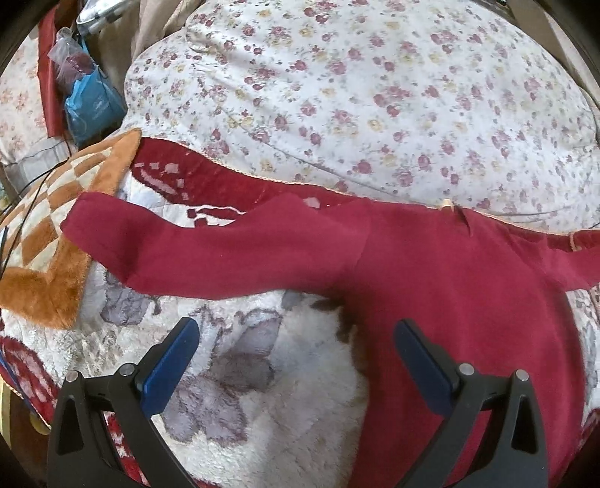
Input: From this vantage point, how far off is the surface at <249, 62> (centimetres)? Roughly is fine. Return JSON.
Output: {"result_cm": 35}
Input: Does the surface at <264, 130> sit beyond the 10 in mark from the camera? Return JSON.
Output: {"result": true}
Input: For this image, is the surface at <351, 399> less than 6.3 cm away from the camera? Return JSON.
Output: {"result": false}
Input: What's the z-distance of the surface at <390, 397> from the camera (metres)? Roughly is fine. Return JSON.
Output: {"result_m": 0.12}
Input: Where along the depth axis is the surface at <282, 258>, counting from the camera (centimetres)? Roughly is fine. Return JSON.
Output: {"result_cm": 22}
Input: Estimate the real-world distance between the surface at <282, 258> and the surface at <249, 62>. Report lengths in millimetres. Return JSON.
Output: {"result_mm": 418}
